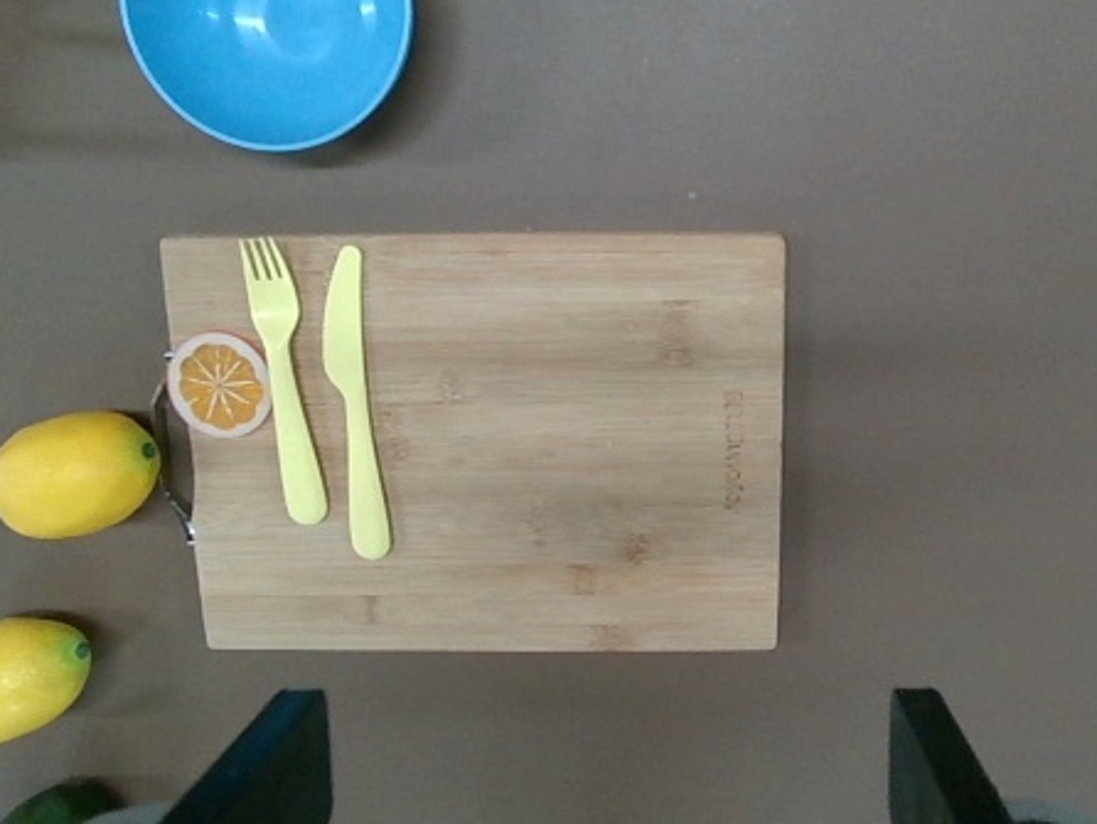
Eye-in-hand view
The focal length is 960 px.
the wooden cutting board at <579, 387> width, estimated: 32.2 cm
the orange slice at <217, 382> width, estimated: 5.4 cm
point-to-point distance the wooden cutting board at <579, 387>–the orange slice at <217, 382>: 19.4 cm
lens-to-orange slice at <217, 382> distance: 50.9 cm
